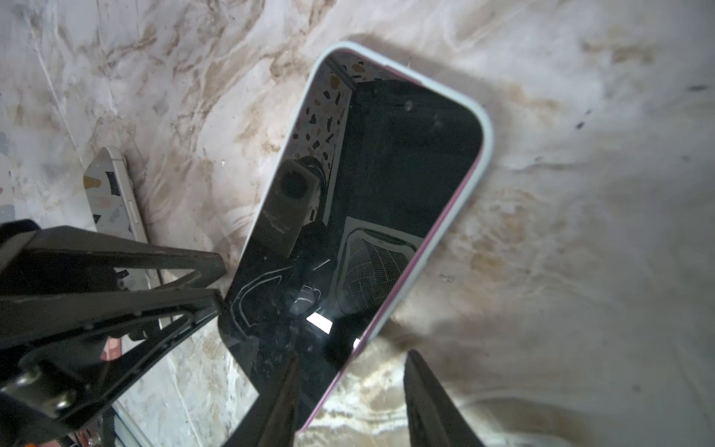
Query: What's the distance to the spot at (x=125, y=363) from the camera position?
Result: Roughly 4.8 inches.
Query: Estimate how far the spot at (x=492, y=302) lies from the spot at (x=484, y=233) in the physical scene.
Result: Roughly 0.9 inches.
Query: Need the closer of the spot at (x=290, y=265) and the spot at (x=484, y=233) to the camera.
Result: The spot at (x=484, y=233).
